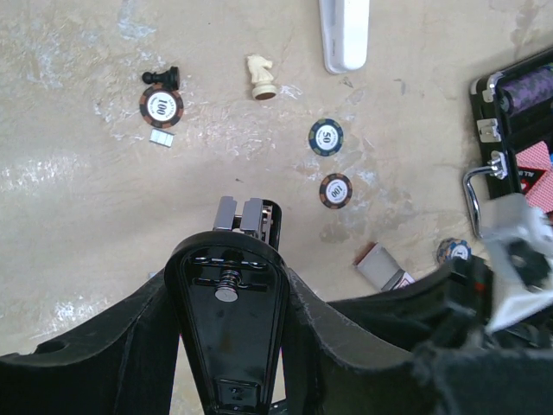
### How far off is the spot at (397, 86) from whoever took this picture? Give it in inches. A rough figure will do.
17 inches

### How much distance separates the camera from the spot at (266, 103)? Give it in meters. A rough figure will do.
0.38 meters

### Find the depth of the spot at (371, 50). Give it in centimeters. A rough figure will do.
41 centimeters

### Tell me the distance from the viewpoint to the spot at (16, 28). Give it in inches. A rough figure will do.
11 inches

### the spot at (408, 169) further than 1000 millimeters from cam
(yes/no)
No

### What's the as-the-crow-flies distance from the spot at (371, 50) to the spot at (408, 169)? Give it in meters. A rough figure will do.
0.14 meters

